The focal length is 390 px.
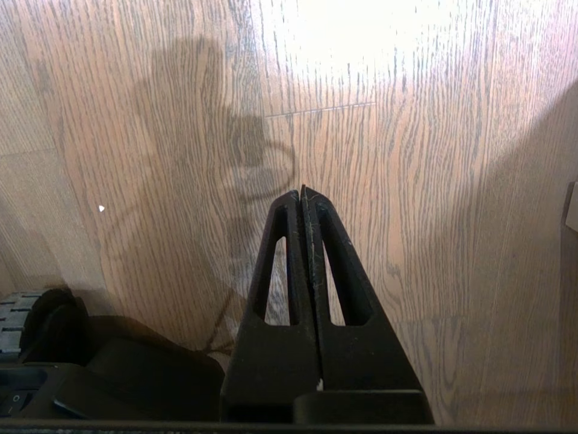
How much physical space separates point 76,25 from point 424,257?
1.646 ft

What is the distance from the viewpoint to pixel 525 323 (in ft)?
1.916

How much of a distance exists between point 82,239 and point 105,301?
100 millimetres

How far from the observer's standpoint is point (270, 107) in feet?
1.453

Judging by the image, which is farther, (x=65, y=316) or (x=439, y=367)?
(x=439, y=367)

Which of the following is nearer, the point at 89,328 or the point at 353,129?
the point at 353,129

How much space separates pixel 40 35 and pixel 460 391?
75.3cm

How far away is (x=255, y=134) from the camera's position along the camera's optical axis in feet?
1.490

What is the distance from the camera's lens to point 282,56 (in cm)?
42.3

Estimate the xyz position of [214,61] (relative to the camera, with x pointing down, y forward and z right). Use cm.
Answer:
(-17.1, 42.0, -8.2)

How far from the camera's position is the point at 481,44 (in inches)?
16.85

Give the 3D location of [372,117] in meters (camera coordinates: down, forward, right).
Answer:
(-0.116, 0.454, 0.095)

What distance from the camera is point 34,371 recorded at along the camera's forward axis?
0.362 metres

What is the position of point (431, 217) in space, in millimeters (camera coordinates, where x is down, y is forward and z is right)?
(-1, 510, 182)

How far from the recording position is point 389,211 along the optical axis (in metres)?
0.503

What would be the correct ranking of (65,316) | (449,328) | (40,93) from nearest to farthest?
(40,93) < (65,316) < (449,328)

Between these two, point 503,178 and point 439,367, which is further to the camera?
point 439,367

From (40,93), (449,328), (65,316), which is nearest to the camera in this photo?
(40,93)

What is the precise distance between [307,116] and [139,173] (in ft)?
0.705

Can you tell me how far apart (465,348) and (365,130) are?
0.373 meters

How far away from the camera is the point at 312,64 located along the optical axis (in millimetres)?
428

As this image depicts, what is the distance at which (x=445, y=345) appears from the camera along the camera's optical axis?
23.33 inches

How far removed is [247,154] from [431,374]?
44.6 cm
